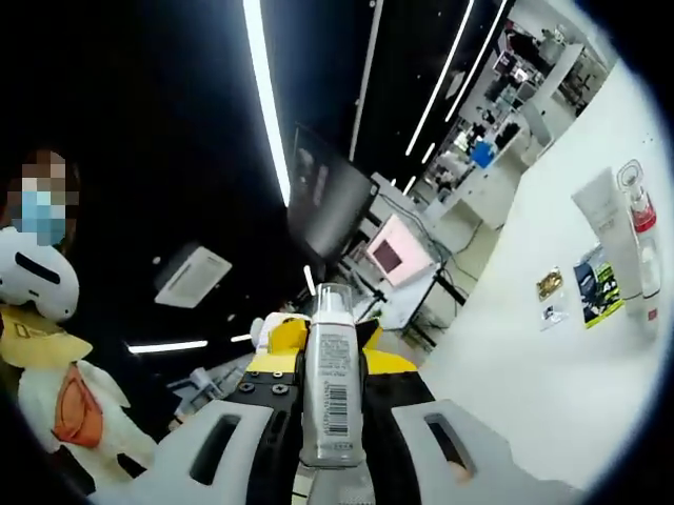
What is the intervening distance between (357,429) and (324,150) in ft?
2.30

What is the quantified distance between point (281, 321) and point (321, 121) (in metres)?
2.96

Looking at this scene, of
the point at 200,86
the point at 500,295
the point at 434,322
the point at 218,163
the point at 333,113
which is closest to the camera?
the point at 500,295

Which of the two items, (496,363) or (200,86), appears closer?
(496,363)

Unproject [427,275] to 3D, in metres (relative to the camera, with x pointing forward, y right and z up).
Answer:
(0.736, 0.330, -0.075)

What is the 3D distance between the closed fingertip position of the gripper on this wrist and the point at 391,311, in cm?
72.2

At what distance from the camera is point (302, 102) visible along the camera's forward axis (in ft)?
6.96

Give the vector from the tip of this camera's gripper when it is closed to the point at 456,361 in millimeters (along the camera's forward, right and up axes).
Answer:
(286, 273, -193)

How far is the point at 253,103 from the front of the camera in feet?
5.33

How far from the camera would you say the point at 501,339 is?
32.6cm

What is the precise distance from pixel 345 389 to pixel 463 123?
630.2 cm

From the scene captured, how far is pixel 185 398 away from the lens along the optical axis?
3.81 meters

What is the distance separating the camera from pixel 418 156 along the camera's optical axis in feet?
17.22

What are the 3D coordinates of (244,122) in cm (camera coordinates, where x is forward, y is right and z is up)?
(172.5, -83.3, 124.2)

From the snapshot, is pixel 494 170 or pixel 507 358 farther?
pixel 494 170

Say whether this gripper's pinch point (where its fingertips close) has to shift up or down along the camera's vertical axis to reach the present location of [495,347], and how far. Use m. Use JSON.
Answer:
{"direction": "down", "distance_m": 0.130}

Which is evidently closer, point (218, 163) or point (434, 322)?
point (218, 163)

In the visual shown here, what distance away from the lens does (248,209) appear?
268.4 centimetres

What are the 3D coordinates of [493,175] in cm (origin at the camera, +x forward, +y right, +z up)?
(198.4, 186.0, 91.7)

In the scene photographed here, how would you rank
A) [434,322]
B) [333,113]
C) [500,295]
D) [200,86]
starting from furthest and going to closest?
[333,113] > [434,322] > [200,86] > [500,295]

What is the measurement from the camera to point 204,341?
4195 mm

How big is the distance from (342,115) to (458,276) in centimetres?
279.6

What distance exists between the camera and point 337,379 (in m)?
0.09

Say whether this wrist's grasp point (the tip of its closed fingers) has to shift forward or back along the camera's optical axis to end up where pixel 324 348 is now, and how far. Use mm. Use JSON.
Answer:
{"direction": "back", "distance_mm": 28}

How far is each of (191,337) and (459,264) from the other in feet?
16.92

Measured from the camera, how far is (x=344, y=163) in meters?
0.62

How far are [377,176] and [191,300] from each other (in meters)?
4.50
